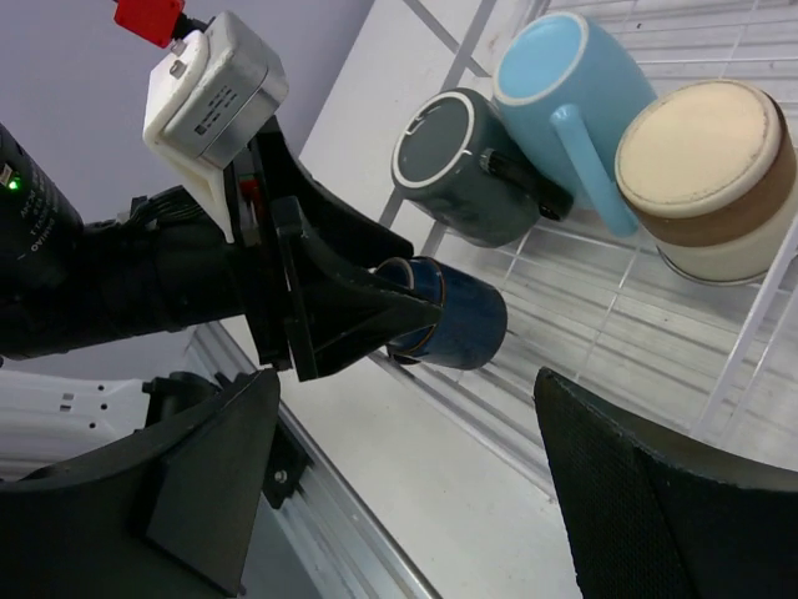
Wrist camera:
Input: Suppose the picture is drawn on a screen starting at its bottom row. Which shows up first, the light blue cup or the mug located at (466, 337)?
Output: The mug
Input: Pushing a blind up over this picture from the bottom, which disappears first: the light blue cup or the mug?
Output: The mug
